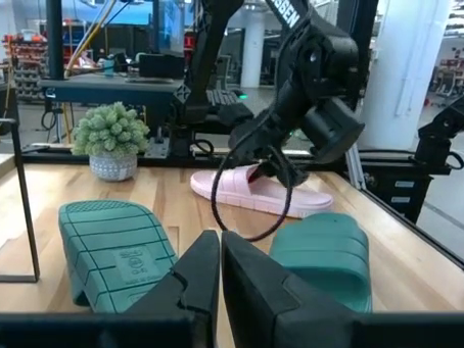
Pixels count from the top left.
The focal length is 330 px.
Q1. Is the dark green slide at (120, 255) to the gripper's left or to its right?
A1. left

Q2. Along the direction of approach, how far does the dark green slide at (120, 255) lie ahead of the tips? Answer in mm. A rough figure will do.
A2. 171

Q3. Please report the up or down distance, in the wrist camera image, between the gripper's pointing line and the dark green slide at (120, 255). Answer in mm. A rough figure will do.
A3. down 110

